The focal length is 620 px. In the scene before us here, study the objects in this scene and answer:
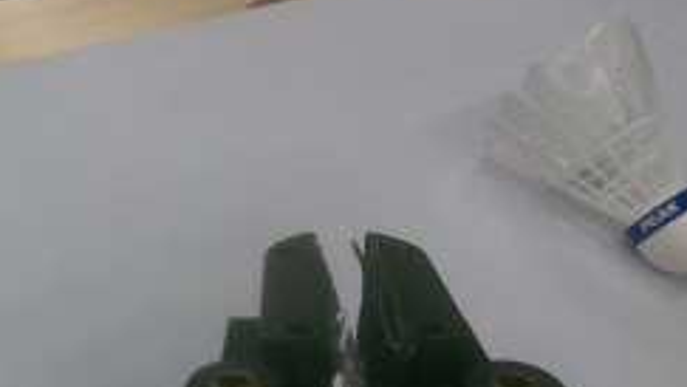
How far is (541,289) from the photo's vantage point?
20.0 centimetres

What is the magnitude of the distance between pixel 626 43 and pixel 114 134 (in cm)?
17.9

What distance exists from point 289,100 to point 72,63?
95 millimetres

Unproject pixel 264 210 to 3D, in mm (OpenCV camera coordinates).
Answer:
(-28, 6, 210)

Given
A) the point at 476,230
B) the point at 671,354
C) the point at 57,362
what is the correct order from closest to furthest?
the point at 57,362, the point at 671,354, the point at 476,230

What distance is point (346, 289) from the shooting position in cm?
18.9

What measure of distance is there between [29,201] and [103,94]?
65mm

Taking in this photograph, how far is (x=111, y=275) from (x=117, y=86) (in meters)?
0.10

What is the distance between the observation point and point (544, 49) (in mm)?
316

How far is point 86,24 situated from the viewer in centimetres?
32.7

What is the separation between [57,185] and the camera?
0.20 m

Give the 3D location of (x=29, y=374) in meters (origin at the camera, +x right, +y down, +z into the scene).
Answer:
(-0.084, 0.048, 0.152)

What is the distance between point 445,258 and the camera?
0.20 m

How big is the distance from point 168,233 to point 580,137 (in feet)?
0.45

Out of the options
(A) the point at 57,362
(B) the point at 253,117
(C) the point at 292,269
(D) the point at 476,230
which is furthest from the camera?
(B) the point at 253,117

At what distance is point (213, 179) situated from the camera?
8.56 inches

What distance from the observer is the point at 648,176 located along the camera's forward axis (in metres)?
0.20

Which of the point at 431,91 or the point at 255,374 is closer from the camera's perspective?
the point at 255,374

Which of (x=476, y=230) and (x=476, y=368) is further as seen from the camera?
(x=476, y=230)

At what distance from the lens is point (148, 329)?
169mm

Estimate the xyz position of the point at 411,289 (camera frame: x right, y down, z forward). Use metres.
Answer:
(0.009, 0.014, 0.087)

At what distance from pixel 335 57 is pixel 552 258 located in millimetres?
136
